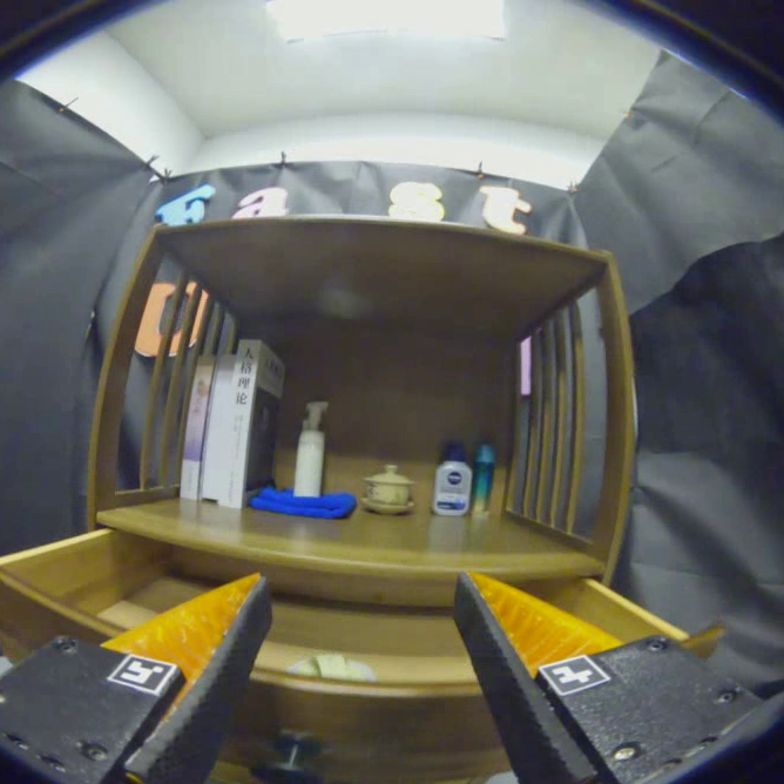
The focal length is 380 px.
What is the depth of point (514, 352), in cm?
64.9
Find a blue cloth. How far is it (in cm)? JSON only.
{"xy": [331, 506], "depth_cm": 50.7}
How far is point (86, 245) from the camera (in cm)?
84.3
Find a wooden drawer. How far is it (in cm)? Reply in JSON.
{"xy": [117, 567], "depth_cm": 32.2}
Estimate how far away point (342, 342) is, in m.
0.676
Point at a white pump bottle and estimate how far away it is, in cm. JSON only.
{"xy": [310, 441], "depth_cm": 61.5}
